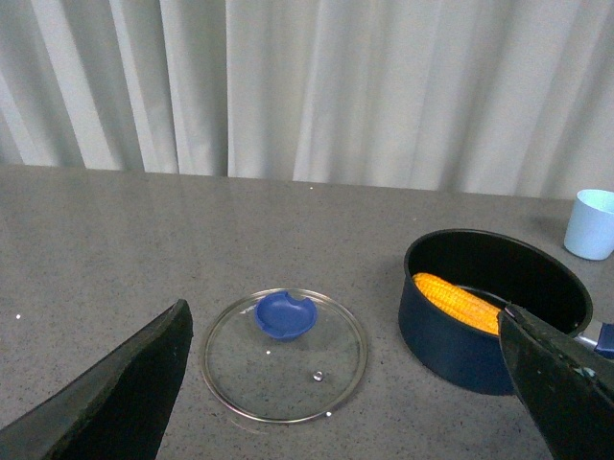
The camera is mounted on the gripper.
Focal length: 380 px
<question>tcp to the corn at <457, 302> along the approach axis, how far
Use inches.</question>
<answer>~8.8 in</answer>
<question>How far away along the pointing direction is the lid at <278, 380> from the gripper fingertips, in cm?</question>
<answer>~16.8 cm</answer>
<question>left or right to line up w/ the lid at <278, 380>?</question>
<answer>left</answer>
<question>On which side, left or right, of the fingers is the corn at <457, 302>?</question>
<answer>right</answer>
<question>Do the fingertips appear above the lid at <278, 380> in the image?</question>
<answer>yes</answer>
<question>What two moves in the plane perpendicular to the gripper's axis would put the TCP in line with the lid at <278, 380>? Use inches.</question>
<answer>left by 1.4 in / down by 9.1 in</answer>
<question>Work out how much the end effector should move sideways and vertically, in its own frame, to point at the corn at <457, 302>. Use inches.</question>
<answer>right by 5.7 in / down by 7.2 in</answer>
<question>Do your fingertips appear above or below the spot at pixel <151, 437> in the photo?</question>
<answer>above</answer>
